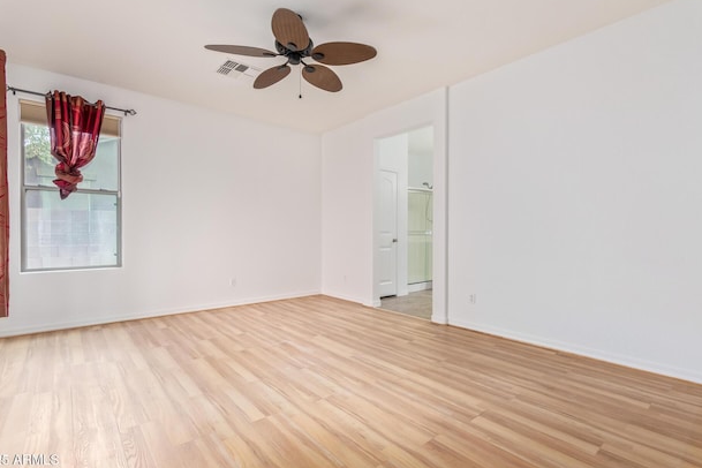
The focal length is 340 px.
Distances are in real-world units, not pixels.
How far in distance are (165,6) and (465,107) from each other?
3106 mm

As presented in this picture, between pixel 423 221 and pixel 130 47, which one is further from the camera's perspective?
pixel 423 221

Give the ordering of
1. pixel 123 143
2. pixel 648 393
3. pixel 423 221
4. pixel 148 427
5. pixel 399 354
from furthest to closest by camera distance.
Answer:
pixel 423 221
pixel 123 143
pixel 399 354
pixel 648 393
pixel 148 427

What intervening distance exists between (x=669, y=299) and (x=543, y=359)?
1.04 metres

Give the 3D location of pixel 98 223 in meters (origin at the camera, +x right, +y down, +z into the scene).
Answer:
(-3.11, -0.13, 4.10)

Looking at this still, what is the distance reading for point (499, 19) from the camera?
281 cm

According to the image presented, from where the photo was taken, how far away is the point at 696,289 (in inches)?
101

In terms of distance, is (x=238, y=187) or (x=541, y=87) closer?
(x=541, y=87)

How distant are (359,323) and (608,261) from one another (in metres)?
2.61

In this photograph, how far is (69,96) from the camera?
12.2 ft

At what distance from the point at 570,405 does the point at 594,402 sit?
0.61 feet

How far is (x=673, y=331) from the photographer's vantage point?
104 inches

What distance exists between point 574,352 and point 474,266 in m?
1.22

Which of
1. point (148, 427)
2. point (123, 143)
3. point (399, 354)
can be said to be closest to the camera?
point (148, 427)

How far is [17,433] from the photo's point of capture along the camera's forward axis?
1.83 metres

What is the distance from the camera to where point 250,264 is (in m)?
5.33

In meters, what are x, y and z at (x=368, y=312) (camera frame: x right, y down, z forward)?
(0.24, 1.11, 4.74)

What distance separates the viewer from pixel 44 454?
5.46ft

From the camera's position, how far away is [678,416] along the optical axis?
2081 millimetres

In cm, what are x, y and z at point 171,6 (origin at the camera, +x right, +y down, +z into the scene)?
(-141, -178, 263)

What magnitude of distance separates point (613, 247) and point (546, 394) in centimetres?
146

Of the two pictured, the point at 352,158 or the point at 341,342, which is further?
the point at 352,158

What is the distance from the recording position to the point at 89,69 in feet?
12.0
